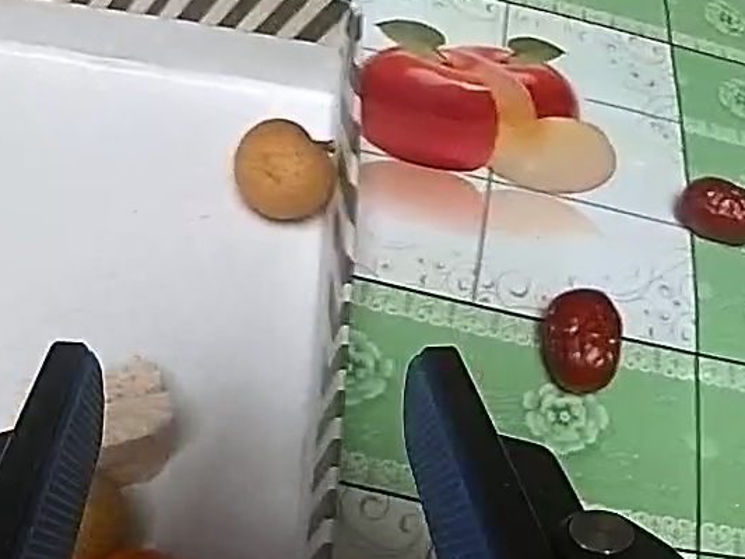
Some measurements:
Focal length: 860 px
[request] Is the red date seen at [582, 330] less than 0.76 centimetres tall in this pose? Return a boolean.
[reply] False
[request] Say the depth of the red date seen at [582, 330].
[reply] 20.4 centimetres.
